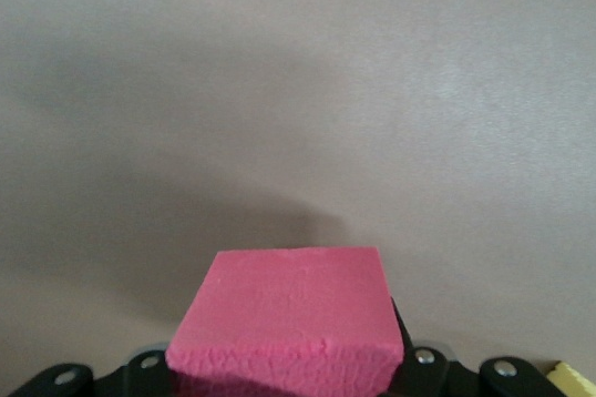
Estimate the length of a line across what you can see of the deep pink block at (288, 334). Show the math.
True size ≈ 5.8 cm
Edge pixels: (175, 334), (400, 334)
Size in pixels = 400 - 175 = 225 px
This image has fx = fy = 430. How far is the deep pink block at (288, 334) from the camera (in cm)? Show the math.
Distance from the camera = focal length × true size / size in pixels = 430 × 5.8 / 225 = 11.1 cm
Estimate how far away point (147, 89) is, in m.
0.188
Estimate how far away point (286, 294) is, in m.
0.129
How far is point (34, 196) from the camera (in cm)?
19.6
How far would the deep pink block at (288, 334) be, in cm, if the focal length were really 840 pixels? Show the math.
Distance from the camera = focal length × true size / size in pixels = 840 × 5.8 / 225 = 21.7 cm
